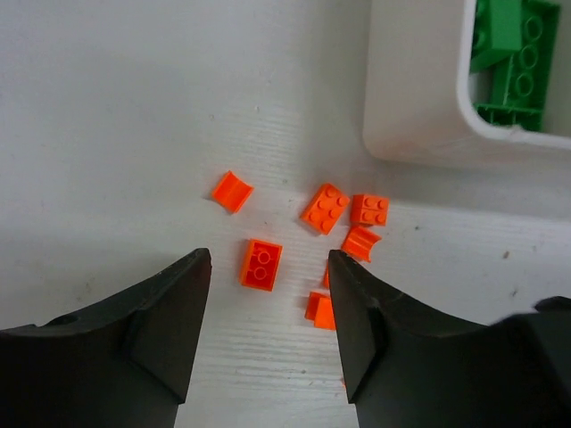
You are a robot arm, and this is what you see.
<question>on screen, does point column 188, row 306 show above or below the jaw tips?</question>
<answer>below</answer>
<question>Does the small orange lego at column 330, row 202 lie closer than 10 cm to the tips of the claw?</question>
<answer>yes</answer>
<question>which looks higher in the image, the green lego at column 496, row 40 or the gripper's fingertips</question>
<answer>the green lego at column 496, row 40</answer>
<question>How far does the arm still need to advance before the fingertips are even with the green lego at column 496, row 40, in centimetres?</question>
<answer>10.3</answer>
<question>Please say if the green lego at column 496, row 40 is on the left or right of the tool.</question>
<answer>right</answer>
